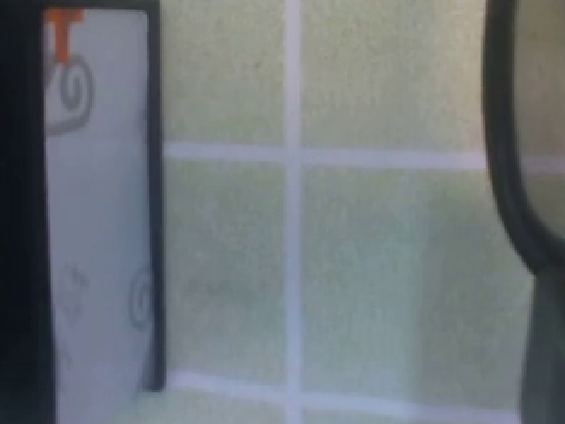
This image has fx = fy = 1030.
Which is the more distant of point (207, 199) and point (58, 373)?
Point (207, 199).

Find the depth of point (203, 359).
Approximately 18.4 cm.

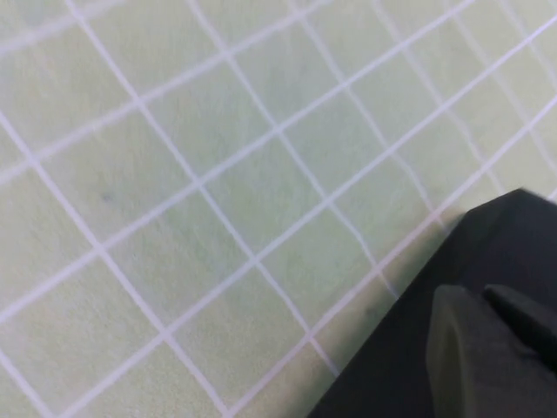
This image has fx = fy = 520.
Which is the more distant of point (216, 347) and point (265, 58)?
Point (265, 58).

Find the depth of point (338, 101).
Approximately 25.7 cm.

